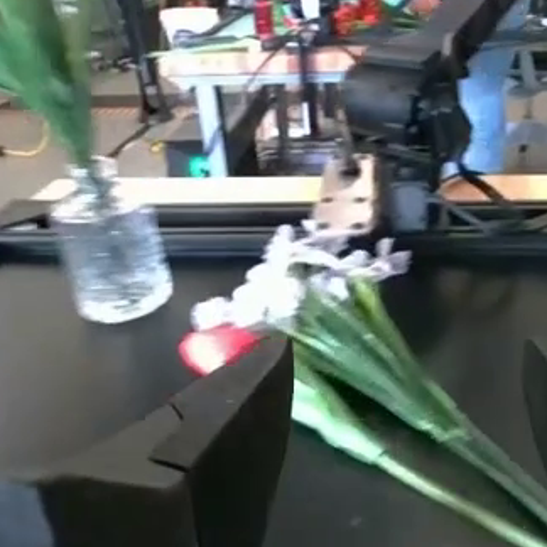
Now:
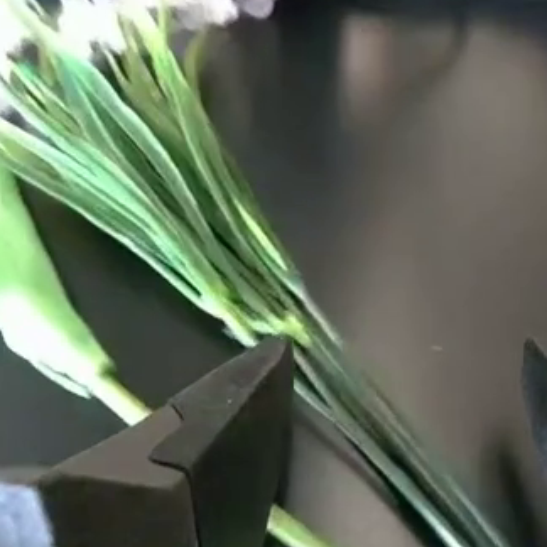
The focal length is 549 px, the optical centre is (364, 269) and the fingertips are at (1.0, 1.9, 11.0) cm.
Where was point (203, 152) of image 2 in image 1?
[395, 341]
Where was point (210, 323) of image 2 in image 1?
[426, 437]
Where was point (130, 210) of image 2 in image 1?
[364, 370]
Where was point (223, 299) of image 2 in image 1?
[425, 420]
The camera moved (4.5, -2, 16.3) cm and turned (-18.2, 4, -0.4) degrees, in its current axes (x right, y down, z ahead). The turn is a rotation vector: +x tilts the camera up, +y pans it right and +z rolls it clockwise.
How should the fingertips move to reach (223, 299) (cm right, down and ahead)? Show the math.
Match in image 1: (425, 420)
Lens distortion: small
With the camera's turn undone = (425, 420) rotated by (18.2, -4, 0.4) degrees = (384, 242)
Disparity in x = 384 - 223 = 161 px
Pixels from centre = 384 - 364 = 20 px
Depth = (focal length * move right - pixels from centre * move ahead) / disparity = (549 * 4.5 - 20 * 16.3) / 161 = (2470.5 - 326) / 161 = 2144.5 / 161 = 13.3 cm
Right of the camera = (x - centre x) * depth / focal length = (223 - 364) * 13.3 / 549 = -3.4 cm
Down from the camera = (y - centre y) * depth / focal length = (299 - 269) * 13.3 / 549 = 0.7 cm
From the fingertips = (right, down, depth) - fingertips = (-3.4, 0.7, 13.3) - (1.0, 1.9, 11.0) = (-4.4, -1.2, 2.3) cm
If I closed now, would that point be between the fingertips? no
